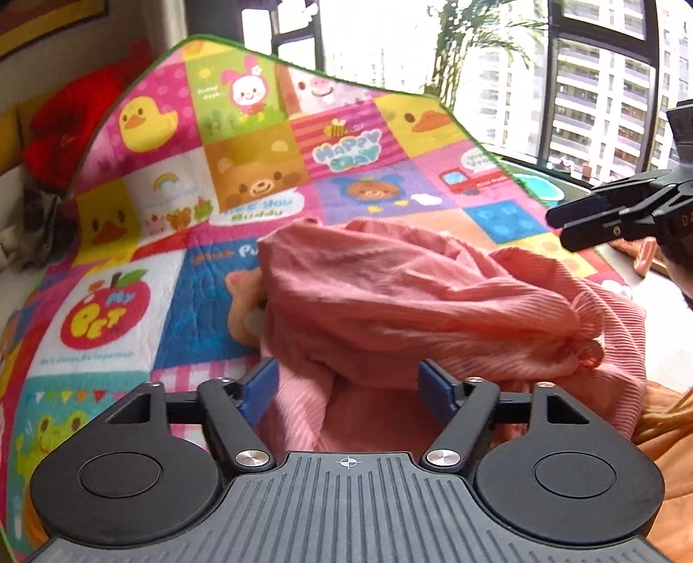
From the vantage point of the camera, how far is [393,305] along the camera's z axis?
0.179 m

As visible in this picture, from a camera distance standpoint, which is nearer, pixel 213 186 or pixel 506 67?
pixel 213 186

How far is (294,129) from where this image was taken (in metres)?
0.634

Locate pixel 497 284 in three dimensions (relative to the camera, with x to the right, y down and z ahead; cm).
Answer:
(8.7, -0.1, 17.4)

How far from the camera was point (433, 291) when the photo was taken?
20.8 cm

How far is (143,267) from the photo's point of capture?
1.209 ft

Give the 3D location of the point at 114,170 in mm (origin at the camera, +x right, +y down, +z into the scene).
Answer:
(-485, -242, 516)

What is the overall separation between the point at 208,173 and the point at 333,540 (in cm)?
68.4

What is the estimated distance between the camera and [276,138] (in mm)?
628

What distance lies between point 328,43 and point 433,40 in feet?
4.191

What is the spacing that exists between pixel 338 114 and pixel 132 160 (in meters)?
0.451

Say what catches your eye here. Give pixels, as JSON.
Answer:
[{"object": "windows", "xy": [584, 87]}]

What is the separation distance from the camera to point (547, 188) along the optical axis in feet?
5.133

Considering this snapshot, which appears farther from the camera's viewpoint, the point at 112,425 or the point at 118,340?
the point at 118,340

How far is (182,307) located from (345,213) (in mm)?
249

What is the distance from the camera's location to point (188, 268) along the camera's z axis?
0.361 m

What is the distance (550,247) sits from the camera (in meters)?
0.351

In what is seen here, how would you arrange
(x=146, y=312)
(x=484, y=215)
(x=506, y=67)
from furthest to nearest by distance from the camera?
(x=506, y=67)
(x=484, y=215)
(x=146, y=312)
